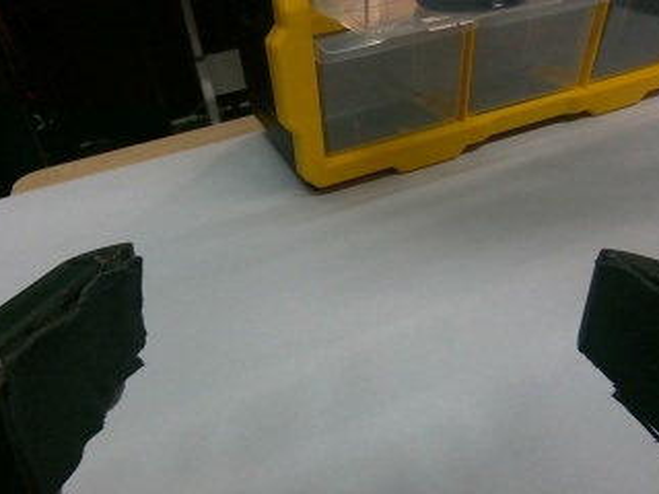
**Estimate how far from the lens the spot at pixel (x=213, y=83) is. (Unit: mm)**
1627

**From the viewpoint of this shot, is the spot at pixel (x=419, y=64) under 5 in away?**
No.

